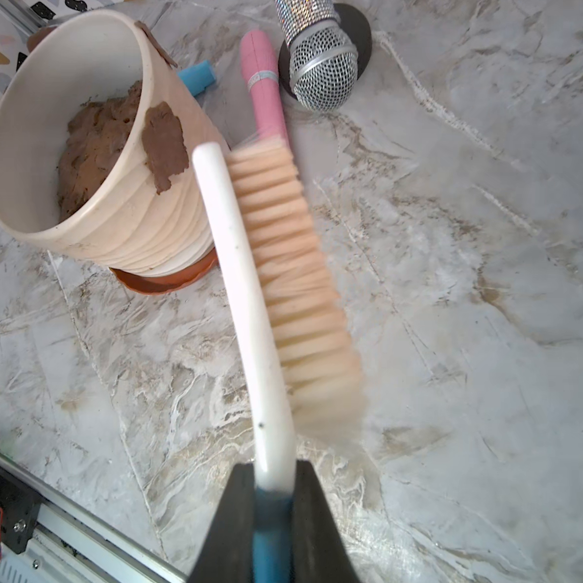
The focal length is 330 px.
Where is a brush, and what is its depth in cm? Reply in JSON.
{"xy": [302, 368], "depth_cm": 9.0}
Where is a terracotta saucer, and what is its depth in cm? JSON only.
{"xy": [161, 284], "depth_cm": 40.9}
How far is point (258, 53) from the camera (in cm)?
38.6
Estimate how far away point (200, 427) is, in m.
0.374
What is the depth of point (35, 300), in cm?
52.3
